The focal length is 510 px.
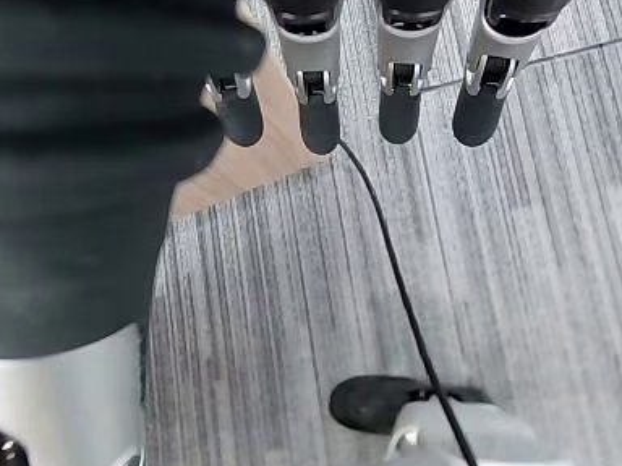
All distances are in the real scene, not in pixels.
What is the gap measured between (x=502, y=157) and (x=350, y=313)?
0.868 ft

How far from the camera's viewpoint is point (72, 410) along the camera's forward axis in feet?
0.24

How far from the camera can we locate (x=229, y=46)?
64 millimetres

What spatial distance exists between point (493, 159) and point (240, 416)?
444 millimetres

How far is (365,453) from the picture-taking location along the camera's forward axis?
0.59 m

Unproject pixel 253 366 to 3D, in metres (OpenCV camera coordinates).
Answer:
(-0.073, 0.169, 0.640)

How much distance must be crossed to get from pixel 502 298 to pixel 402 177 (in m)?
0.19

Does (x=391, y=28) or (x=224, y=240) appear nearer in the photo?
(x=391, y=28)

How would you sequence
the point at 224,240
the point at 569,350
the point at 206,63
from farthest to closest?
the point at 224,240 > the point at 569,350 > the point at 206,63

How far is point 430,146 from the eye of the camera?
65.4 cm

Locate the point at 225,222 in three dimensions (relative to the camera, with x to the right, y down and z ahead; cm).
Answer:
(-11.5, -1.4, 68.8)

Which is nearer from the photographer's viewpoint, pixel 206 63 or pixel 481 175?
pixel 206 63

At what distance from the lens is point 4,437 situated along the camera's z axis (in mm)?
71

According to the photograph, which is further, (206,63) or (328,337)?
(328,337)

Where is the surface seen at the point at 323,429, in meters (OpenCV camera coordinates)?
(0.014, 0.235, 0.607)

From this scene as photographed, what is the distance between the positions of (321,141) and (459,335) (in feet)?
1.56

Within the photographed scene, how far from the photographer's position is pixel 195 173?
0.220ft

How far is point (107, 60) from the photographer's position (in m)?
0.05

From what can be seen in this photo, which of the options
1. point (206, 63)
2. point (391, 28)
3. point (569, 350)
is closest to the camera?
point (206, 63)

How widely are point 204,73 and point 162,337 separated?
65.5 centimetres

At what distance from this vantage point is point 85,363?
0.07 meters

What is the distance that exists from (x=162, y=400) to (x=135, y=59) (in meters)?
0.67

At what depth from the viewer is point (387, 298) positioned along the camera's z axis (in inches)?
24.55
